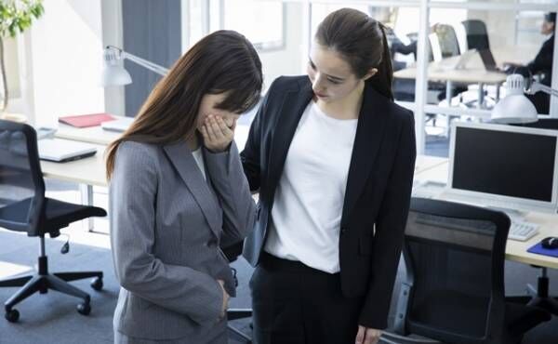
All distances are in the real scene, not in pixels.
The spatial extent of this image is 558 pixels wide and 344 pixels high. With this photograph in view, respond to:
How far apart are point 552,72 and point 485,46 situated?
530 mm

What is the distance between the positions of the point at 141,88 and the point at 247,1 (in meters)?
1.06

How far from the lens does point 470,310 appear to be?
3168mm

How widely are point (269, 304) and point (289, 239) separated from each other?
0.18m

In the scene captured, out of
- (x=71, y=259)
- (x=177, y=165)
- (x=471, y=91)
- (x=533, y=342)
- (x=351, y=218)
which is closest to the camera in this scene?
(x=177, y=165)

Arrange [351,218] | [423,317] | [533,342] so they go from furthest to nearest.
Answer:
[533,342] → [423,317] → [351,218]

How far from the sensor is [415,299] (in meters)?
3.29

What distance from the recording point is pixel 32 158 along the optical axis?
13.1 ft

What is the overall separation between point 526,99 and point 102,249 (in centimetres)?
273

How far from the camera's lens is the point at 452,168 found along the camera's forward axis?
3707 mm

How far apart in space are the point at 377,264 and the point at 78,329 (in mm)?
2256

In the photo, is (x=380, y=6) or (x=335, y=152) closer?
(x=335, y=152)

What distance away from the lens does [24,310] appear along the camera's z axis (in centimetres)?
423

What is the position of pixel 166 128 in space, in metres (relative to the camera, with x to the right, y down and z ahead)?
(-0.23, -0.09, 1.77)

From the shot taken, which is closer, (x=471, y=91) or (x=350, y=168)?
(x=350, y=168)

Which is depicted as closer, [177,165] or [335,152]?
[177,165]

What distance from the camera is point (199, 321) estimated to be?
1861mm

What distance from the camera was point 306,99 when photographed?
2.18 metres

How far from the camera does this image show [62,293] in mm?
4367

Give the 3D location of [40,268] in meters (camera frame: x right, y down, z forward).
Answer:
(-1.20, 0.49, 4.35)

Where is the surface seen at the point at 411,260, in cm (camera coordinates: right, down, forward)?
(50, 33, 325)

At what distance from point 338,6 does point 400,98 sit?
784 millimetres

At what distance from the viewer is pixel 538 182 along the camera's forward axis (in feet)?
11.6
